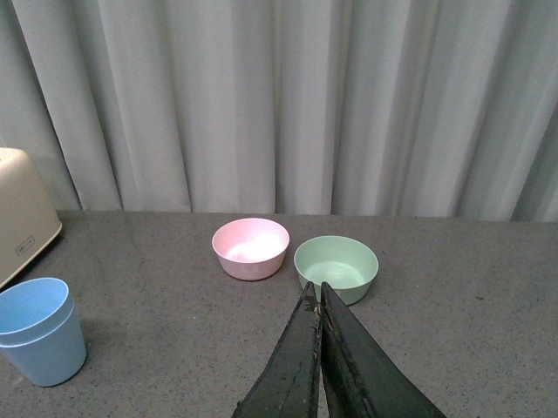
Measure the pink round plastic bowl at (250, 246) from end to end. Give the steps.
Real span ≈ 11.2 cm
Edges: (214, 249), (285, 249)
Apparent span = 285 − 214 = 71 px
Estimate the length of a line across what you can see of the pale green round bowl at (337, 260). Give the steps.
Real span ≈ 11.6 cm
Edges: (295, 264), (376, 274)
Apparent span = √((376 − 295)² + (274 − 264)²) = 82 px
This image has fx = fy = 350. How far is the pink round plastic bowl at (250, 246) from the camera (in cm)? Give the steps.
Depth = focal length × real span / apparent span = 350 × 11.2 / 71 = 55.2 cm
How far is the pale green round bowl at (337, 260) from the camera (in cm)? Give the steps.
Depth = focal length × real span / apparent span = 350 × 11.6 / 82 = 49.5 cm
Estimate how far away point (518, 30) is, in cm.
55.2
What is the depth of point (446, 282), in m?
0.52
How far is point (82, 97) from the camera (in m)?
0.58
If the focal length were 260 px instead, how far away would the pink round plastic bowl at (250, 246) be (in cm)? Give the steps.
Depth = focal length × real span / apparent span = 260 × 11.2 / 71 = 41.0 cm
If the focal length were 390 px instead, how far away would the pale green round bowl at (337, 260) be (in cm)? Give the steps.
Depth = focal length × real span / apparent span = 390 × 11.6 / 82 = 55.2 cm
